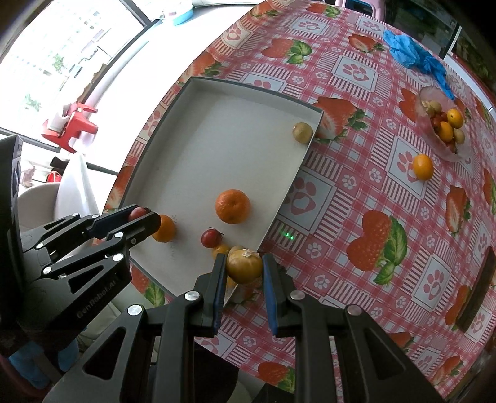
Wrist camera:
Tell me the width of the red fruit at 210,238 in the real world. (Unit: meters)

0.025 m

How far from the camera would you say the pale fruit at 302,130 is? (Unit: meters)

0.212 m

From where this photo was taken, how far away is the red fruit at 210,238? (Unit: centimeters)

23.1 cm

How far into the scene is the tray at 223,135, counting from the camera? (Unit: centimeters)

26.2 cm

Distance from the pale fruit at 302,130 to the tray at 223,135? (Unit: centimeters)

11.5 cm

